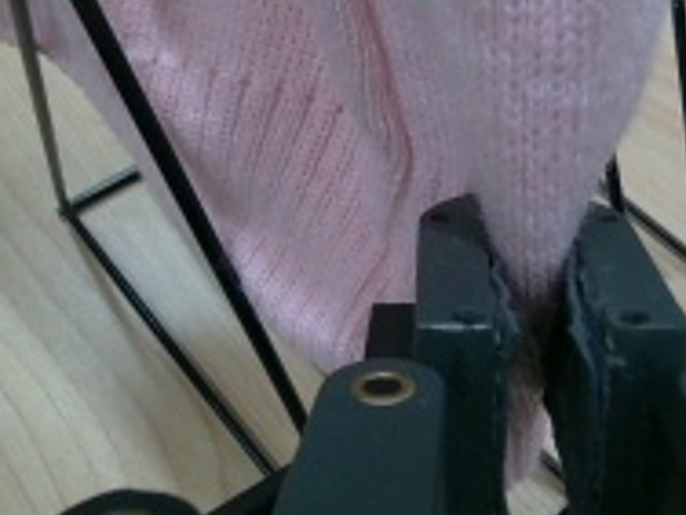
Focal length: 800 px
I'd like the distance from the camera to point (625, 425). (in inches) 3.0 inches.
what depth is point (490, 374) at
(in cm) 7.7 centimetres.
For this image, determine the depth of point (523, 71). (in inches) 3.1 inches.
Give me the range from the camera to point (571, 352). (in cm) 8.4 centimetres.
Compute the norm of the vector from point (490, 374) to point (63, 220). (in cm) 24.2 centimetres.
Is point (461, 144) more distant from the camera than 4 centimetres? Yep.
